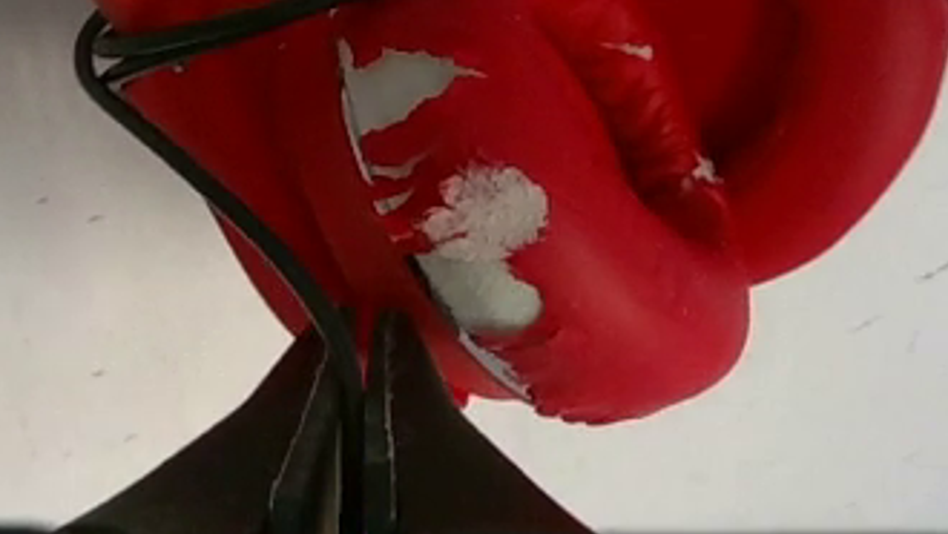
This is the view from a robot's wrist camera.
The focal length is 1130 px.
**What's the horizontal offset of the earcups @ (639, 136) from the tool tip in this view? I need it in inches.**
Right: 1.5 in.

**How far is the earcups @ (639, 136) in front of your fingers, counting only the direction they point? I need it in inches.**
1.0 in.

